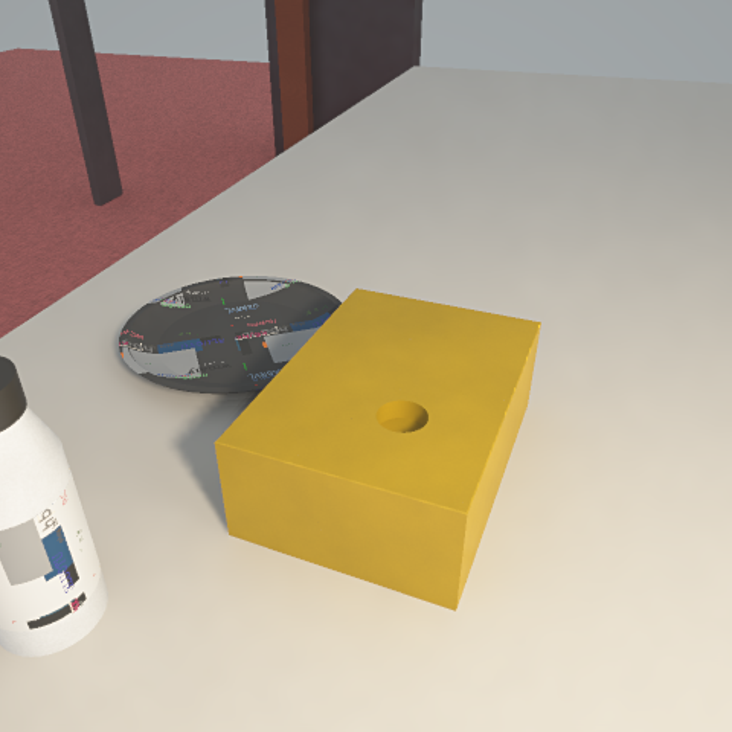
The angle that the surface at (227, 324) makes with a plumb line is 90°.
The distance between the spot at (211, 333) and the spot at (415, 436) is 21.1cm.
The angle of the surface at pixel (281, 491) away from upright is 0°.
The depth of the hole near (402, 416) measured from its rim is 0.9cm.
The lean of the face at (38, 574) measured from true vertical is 0°.
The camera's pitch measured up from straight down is 57°.
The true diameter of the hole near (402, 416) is 2.2cm.
